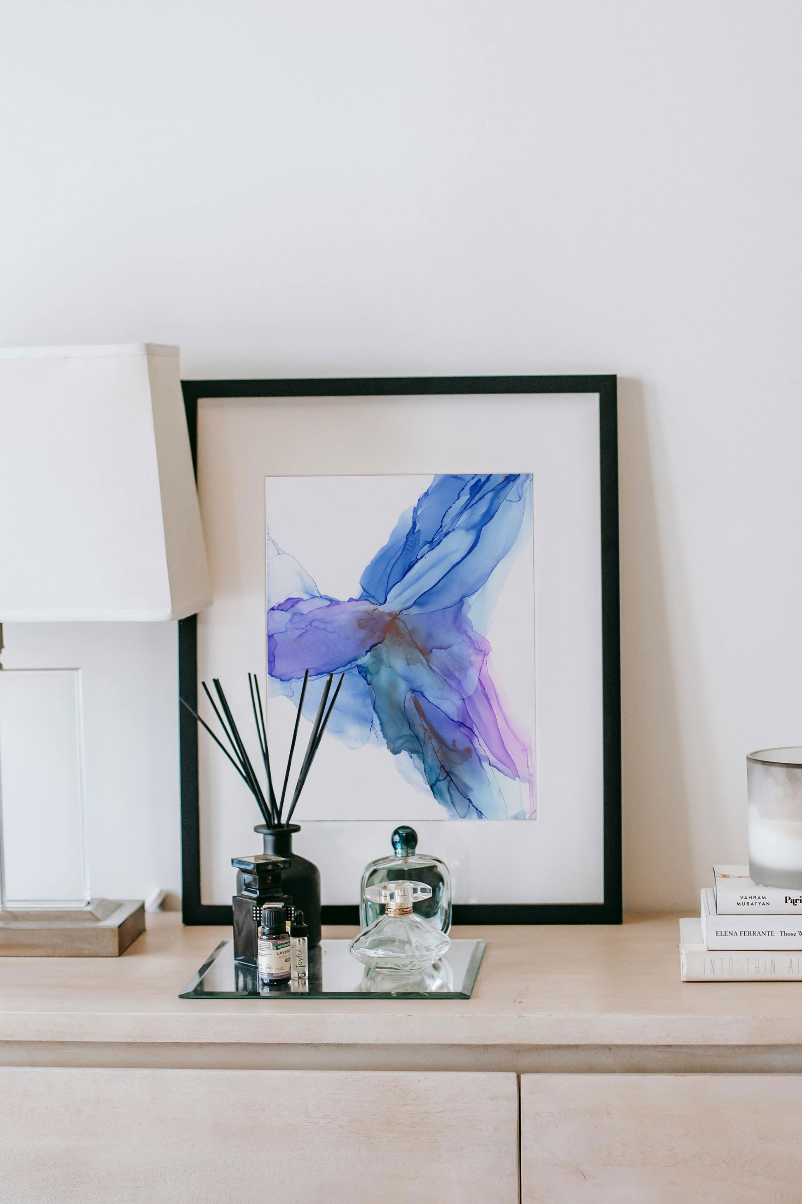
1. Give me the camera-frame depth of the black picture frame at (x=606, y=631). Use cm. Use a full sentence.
In camera coordinates, the black picture frame at (x=606, y=631) has a depth of 148.9 centimeters.
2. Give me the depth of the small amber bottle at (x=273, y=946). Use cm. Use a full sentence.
In camera coordinates, the small amber bottle at (x=273, y=946) has a depth of 131.7 centimeters.
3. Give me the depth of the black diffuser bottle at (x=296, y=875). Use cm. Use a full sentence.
In camera coordinates, the black diffuser bottle at (x=296, y=875) has a depth of 139.5 centimeters.
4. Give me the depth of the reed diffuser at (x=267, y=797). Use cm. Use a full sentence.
In camera coordinates, the reed diffuser at (x=267, y=797) has a depth of 150.1 centimeters.
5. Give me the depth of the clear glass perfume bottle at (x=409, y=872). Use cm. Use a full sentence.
In camera coordinates, the clear glass perfume bottle at (x=409, y=872) has a depth of 140.9 centimeters.
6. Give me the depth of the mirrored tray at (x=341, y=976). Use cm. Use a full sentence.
In camera coordinates, the mirrored tray at (x=341, y=976) has a depth of 134.1 centimeters.
